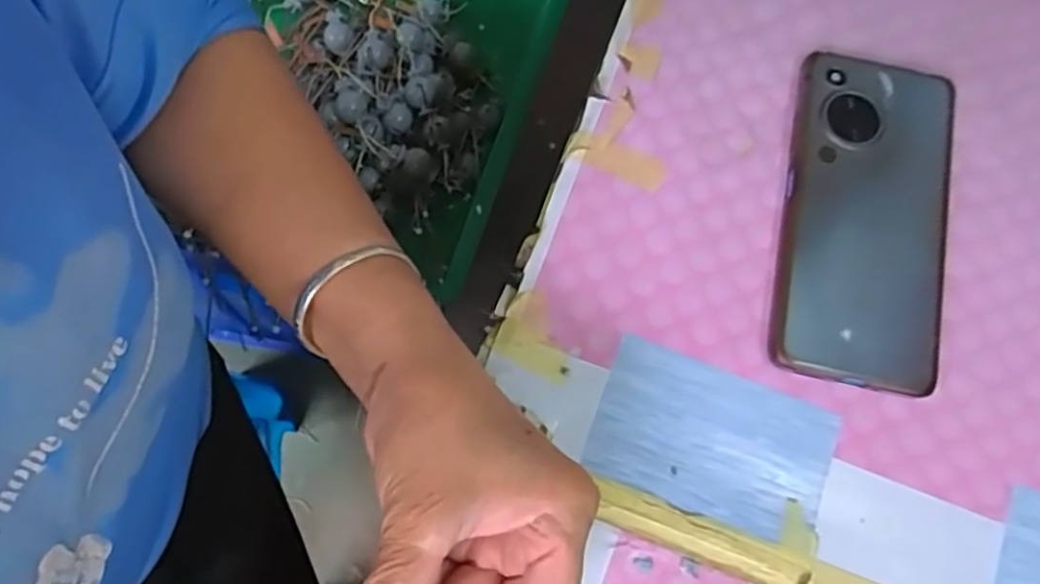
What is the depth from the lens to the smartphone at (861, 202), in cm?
35.2
